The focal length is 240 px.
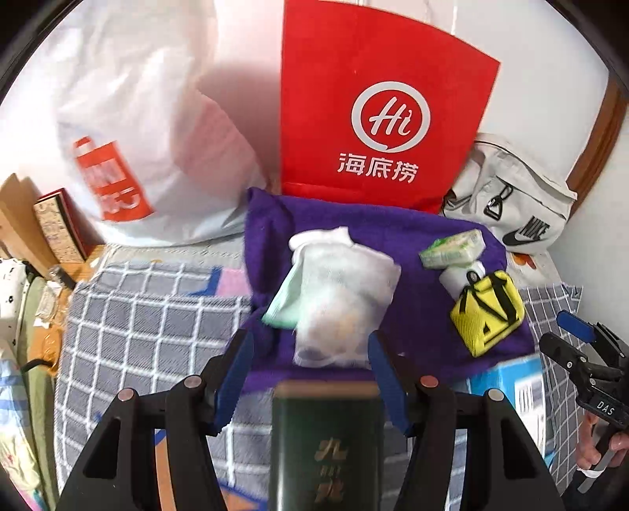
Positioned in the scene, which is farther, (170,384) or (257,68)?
(257,68)

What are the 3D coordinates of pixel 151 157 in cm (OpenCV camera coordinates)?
(-12.4, -9.1, 14.3)

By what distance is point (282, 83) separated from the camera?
0.177 meters

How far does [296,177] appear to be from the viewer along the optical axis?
277mm

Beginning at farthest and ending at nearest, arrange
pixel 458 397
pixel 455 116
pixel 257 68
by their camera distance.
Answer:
pixel 257 68 → pixel 455 116 → pixel 458 397

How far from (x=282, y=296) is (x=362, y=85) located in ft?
0.706

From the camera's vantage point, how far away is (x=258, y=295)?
0.699ft

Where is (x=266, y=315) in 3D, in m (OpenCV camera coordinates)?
(-0.039, 0.037, 0.209)

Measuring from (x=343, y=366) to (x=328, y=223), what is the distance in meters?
0.174

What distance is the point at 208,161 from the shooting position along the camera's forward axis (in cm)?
19.0

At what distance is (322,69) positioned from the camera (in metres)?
0.163

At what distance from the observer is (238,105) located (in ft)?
0.894

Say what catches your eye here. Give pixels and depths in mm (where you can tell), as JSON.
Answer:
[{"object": "white mesh pouch", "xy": [342, 299]}, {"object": "red paper bag", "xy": [377, 106], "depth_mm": 191}]

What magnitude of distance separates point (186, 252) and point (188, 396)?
9.58 inches

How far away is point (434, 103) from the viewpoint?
0.583 ft

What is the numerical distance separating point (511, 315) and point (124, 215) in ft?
1.473

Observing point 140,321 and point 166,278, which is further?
point 166,278

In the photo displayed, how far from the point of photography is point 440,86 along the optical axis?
0.526 feet
